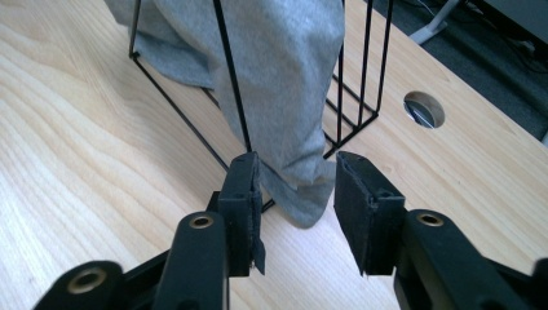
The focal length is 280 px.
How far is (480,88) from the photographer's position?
1372 millimetres

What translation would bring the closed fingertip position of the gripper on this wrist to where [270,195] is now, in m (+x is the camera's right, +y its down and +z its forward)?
(-0.011, 0.026, 0.112)

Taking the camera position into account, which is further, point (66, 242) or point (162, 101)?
point (162, 101)

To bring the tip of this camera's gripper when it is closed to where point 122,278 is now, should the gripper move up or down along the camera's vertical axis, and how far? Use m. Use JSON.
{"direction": "down", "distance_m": 0.019}

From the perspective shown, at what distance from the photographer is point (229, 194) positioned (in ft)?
0.247

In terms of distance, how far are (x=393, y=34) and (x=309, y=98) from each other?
281 mm

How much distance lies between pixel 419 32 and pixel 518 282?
1.663m

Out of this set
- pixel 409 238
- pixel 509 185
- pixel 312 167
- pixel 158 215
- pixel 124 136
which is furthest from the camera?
pixel 509 185

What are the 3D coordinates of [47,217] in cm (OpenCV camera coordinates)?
(-15.6, 4.3, 19.2)

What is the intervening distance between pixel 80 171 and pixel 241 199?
0.194 metres

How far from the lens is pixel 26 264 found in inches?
7.03

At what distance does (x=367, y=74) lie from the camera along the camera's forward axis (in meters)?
0.318

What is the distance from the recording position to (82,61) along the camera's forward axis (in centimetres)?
25.2

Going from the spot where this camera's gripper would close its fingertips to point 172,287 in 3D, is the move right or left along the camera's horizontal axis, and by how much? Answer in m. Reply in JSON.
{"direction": "left", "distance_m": 0.027}

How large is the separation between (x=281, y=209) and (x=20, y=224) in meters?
0.180

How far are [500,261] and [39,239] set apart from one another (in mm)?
360

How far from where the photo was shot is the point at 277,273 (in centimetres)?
20.5

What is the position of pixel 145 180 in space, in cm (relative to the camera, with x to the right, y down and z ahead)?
(-9.9, 2.0, 21.6)

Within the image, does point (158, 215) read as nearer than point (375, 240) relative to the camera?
No

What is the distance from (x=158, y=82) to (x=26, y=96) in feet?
0.334

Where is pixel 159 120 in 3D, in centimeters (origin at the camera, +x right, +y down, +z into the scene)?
(-9.8, -2.9, 24.1)

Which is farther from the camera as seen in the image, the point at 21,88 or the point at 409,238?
the point at 21,88

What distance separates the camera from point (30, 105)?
0.225 metres

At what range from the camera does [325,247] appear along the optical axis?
0.219m

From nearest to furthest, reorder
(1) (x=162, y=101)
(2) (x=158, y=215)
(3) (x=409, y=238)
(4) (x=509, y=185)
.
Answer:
(3) (x=409, y=238), (2) (x=158, y=215), (1) (x=162, y=101), (4) (x=509, y=185)

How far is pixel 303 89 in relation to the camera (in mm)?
145

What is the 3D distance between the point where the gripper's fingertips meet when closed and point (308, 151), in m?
0.058
